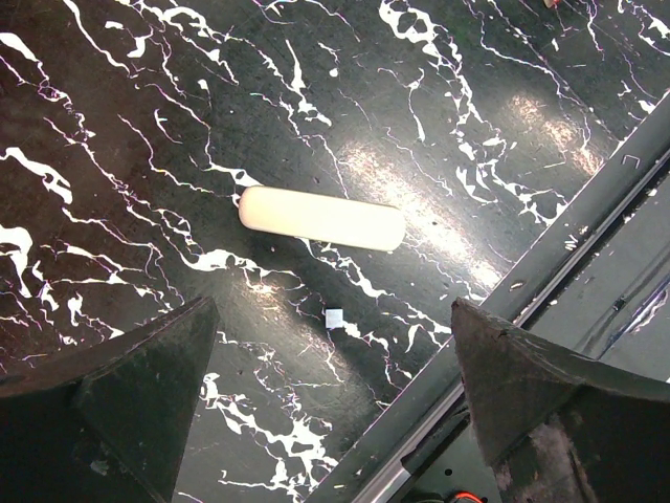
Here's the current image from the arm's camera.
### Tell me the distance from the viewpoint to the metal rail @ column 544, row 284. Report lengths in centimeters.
33.0 centimeters.

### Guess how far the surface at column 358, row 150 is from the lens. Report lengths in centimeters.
29.3 centimeters.

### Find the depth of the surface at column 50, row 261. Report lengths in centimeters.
28.5 centimeters.

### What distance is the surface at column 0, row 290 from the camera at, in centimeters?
28.4 centimeters.

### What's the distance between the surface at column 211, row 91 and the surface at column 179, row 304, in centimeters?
15.2 centimeters.

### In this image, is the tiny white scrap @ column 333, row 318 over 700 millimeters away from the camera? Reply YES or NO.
NO.

